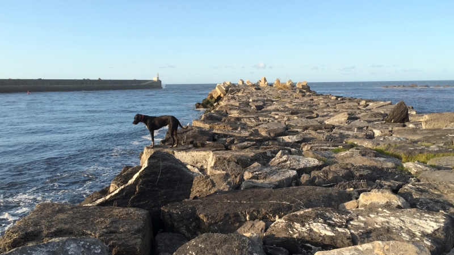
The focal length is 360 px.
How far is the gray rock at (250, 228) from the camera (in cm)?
374.8
